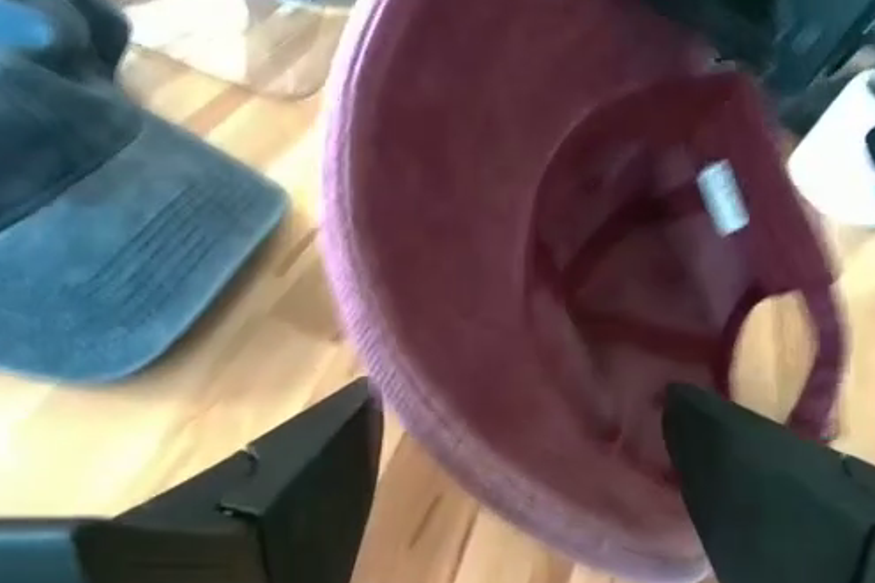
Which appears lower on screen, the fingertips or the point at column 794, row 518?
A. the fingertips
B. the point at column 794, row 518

B.

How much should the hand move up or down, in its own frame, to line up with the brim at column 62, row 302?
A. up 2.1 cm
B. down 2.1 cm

B.

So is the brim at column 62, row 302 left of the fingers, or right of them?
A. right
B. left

B.

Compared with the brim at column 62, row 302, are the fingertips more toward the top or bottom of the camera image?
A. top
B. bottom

B.

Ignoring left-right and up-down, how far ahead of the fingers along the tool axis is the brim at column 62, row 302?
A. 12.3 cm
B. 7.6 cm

A.

